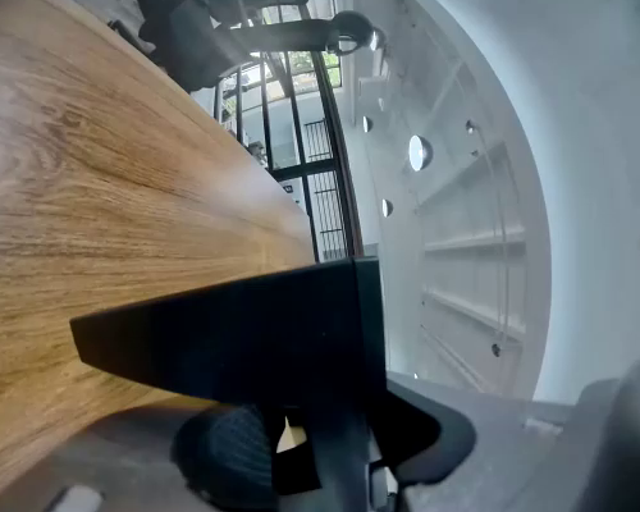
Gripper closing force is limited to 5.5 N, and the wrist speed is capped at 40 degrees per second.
How do the surface at (x=476, y=339) and the black slab at (x=236, y=332) compare, which is closer to the camera? The black slab at (x=236, y=332), by the look of it.
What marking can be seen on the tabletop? It has a streaky wood grain pattern.
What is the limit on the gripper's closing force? 5.5 N
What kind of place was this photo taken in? It is an indoor room with a wooden table, chairs and large dark-framed windows.
The surface at (x=448, y=141) — depth in m? Round it. 3.4 m.
What's the distance from my viewpoint to the surface at (x=282, y=132) in m? Round it. The depth is 5.9 m.
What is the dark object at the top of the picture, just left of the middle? A black chair
The surface at (x=410, y=183) is how far from the camera in m? Round it. 5.7 m from the camera.
